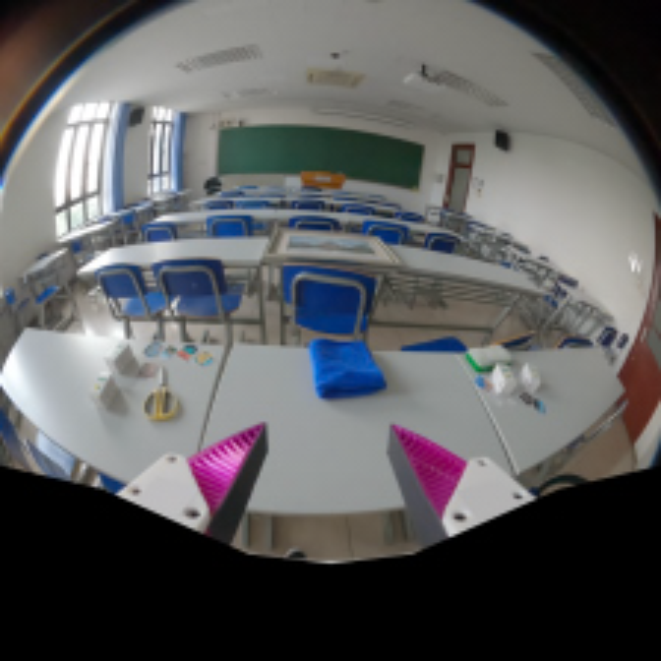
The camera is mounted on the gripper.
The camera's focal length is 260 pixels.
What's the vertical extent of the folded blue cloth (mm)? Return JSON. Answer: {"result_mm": 44}
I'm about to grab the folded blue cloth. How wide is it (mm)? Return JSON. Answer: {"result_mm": 132}
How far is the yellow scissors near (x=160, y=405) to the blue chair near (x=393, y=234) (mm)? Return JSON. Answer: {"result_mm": 2036}
